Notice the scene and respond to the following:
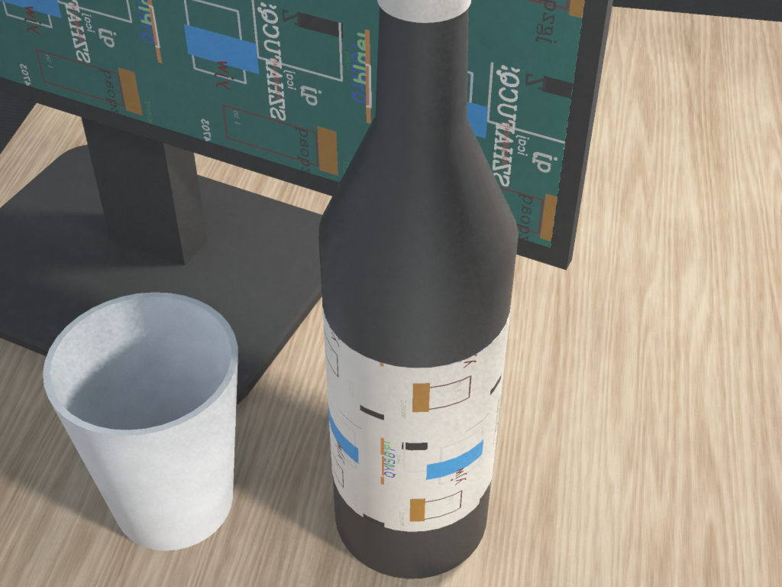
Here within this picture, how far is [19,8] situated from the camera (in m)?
0.566

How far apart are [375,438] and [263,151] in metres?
0.175

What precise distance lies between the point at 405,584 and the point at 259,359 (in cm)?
15.6

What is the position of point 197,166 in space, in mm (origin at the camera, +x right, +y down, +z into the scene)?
(-131, -86, 748)

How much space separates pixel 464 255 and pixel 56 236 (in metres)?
0.373

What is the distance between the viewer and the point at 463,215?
38.6cm

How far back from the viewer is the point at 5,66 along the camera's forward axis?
0.601 m

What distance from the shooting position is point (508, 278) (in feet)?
1.357

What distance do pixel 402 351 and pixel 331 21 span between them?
0.524 ft

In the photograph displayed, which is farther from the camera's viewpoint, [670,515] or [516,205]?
[670,515]

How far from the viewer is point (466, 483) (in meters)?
0.482

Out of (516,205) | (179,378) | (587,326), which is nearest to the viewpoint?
(516,205)

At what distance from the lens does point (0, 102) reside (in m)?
2.355

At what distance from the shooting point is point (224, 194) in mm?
711

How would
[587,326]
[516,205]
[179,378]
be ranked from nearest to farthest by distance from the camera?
1. [516,205]
2. [179,378]
3. [587,326]

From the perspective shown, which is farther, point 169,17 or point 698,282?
point 698,282

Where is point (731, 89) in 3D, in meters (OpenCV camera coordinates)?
(0.252, -0.150, 0.815)

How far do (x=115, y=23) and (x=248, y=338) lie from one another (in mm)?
185

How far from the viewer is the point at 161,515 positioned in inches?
19.93

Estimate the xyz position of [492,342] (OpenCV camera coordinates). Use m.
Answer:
(0.040, 0.019, 0.428)

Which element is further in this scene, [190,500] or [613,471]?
[613,471]

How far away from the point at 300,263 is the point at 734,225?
0.278 meters

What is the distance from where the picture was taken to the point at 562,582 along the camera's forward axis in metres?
0.522
